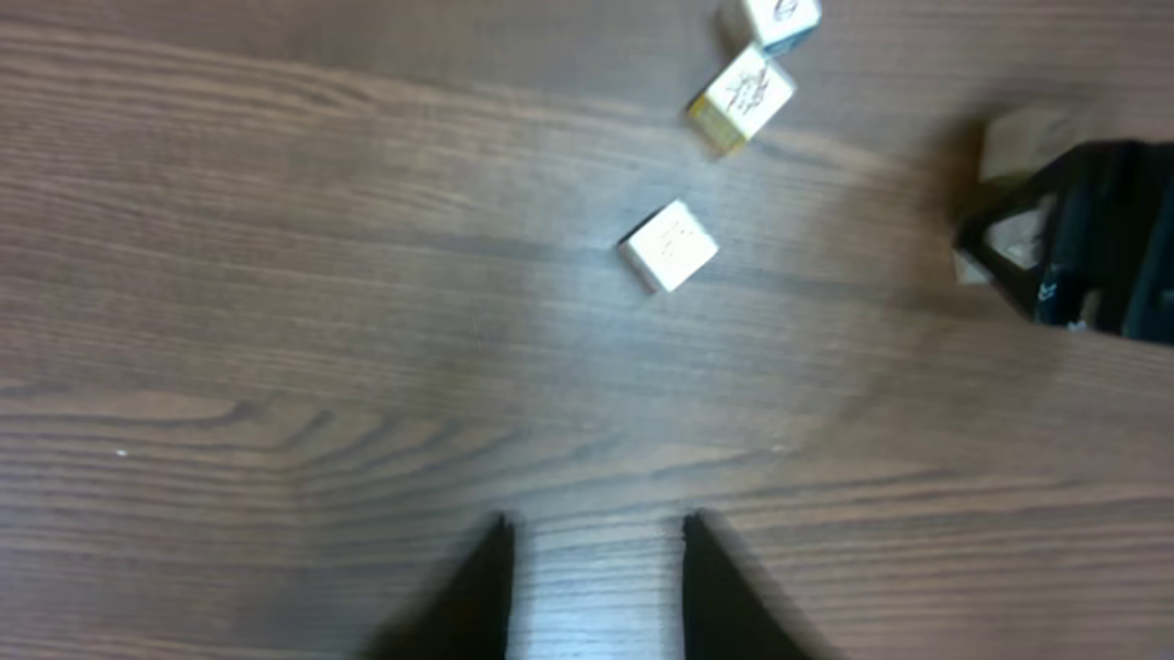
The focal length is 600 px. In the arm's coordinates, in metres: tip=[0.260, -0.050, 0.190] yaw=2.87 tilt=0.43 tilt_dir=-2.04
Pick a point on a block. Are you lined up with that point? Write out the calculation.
Block: pixel (670, 246)
Where the gripper would land: (550, 385)
Error right in the image: about 0.051 m
Error up in the image: about 0.066 m
Image right, in the arm's axes = (cos(yaw), sin(yaw)) = (cos(2.87), sin(2.87)) = (-0.963, 0.268)
Image up, in the arm's axes = (-sin(yaw), cos(yaw)) = (-0.268, -0.963)
Move = error right * image right + error up * image up = 0.051 * (-0.963, 0.268) + 0.066 * (-0.268, -0.963) = (-0.067, -0.050) m
Goal = tip + move = (0.260, -0.050) + (-0.067, -0.050) = (0.193, -0.100) m
Distance to move = sqrt((-0.067)^2 + (-0.050)^2) = 0.084 m
Lined up (within 0.02 m)? 0.084 >= 0.02, so no
